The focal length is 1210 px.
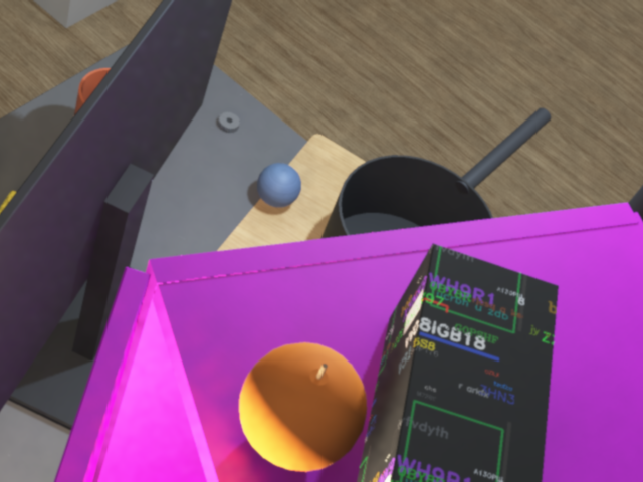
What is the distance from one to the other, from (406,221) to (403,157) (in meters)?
0.118

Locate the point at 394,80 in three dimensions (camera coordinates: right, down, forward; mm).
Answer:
(171, -377, 2850)

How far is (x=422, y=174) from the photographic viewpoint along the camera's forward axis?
1.526 metres

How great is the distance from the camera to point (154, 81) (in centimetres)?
110.1

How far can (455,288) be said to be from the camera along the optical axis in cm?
59.6

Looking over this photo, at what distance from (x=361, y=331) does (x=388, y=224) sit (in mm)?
927

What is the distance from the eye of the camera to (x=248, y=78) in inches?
107.16

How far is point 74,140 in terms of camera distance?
92.1cm

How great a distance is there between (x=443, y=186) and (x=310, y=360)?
98.1 cm

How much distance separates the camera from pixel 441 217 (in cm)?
156.0

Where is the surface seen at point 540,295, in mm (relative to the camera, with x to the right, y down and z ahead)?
(110, 27, 609)

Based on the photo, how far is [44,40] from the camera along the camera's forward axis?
2.621 m

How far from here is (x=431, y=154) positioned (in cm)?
273.8

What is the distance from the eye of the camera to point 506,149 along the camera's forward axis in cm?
154.0

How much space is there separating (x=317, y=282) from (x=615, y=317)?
0.181 meters

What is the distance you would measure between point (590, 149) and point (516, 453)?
243.1 cm

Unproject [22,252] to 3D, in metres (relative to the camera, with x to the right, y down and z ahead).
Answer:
(-0.229, 0.009, 0.926)

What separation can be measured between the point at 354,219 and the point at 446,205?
0.121m
